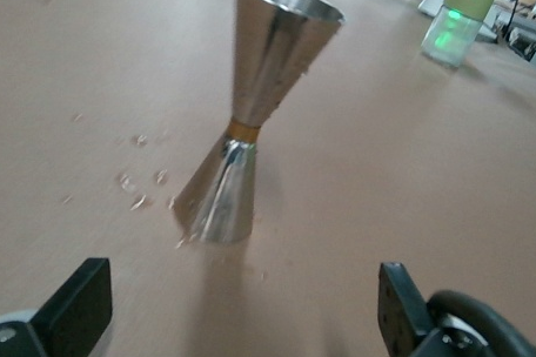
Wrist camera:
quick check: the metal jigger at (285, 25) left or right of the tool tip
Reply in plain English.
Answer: The metal jigger is positioned to the gripper's right.
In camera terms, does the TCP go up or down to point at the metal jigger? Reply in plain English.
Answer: To face the metal jigger head-on, the arm should shift in its camera frame up.
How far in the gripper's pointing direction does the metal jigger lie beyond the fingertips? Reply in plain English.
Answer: The fingertips would draw even with the metal jigger after a forward move of 13 millimetres.
